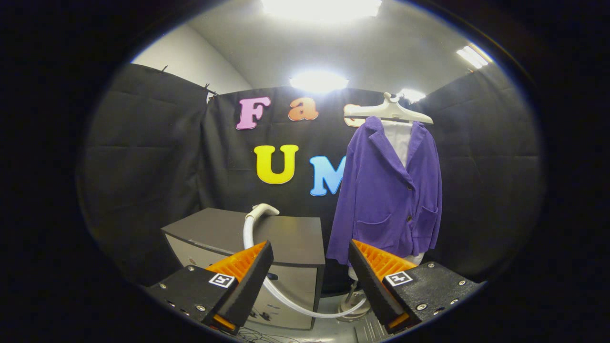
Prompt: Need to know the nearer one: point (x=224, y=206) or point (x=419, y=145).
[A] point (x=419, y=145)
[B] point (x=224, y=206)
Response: A

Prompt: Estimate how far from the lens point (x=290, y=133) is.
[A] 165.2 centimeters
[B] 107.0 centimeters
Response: B

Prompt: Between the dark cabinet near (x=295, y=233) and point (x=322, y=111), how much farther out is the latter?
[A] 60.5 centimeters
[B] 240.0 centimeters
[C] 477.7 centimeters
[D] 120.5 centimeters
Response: A

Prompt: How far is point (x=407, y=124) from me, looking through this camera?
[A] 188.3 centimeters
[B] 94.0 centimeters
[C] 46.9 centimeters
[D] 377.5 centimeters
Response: C

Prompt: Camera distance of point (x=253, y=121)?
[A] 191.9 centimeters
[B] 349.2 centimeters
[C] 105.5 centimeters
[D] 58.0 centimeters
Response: C

